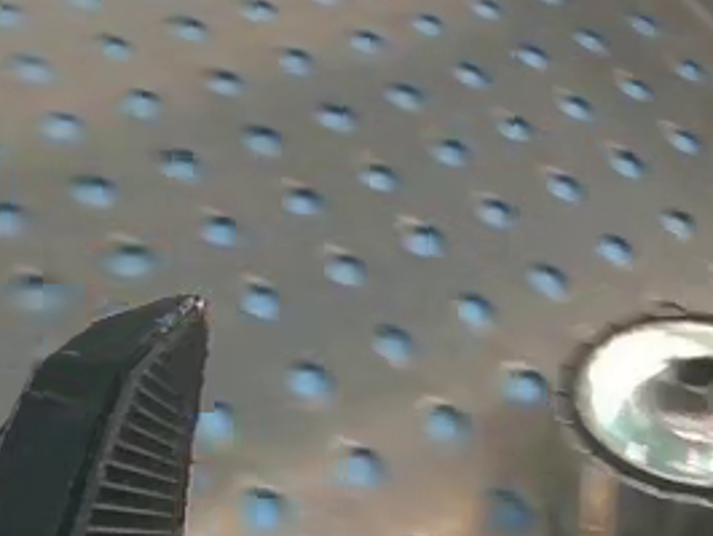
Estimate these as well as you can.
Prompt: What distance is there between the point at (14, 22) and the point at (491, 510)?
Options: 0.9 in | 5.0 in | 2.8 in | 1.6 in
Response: 5.0 in

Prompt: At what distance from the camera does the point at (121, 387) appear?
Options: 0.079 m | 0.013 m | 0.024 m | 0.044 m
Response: 0.079 m

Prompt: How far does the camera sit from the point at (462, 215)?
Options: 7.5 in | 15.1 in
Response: 7.5 in

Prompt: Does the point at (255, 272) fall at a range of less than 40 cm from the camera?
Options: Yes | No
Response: Yes

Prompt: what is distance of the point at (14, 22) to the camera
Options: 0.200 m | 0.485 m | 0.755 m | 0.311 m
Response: 0.200 m

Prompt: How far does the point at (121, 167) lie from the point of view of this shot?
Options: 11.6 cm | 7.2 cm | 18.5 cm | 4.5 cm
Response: 18.5 cm

